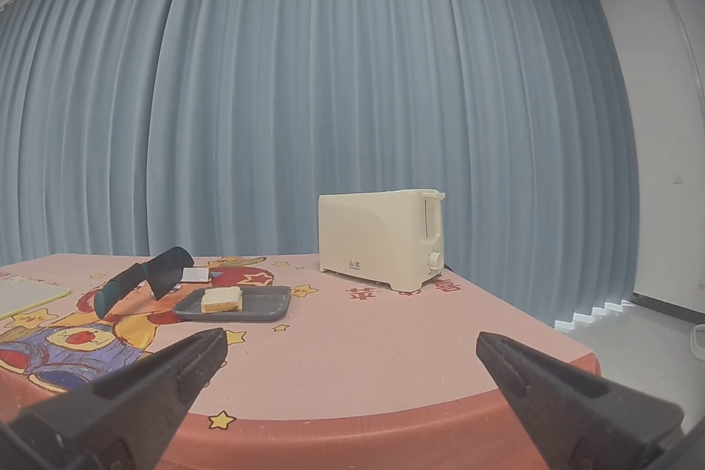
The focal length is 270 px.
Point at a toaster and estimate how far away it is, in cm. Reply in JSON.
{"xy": [383, 237], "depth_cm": 42.3}
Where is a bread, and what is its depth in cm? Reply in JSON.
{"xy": [218, 301], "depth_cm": 31.0}
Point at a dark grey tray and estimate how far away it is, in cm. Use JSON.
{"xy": [263, 303], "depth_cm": 35.6}
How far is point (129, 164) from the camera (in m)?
1.087
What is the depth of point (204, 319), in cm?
29.9
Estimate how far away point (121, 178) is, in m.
1.086
